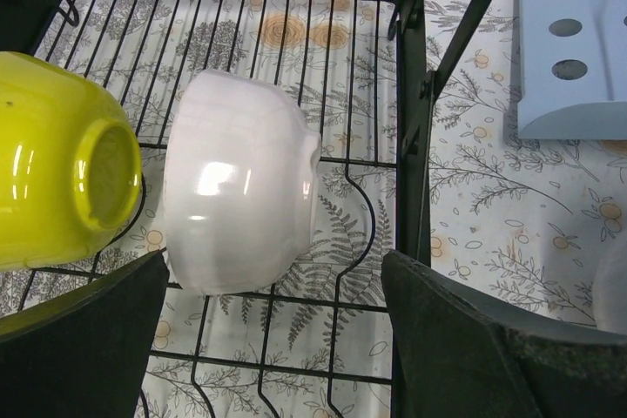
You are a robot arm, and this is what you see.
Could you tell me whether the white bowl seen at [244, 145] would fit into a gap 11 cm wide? yes
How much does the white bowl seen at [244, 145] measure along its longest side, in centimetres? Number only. 9.0
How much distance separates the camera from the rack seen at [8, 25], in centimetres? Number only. 26.0
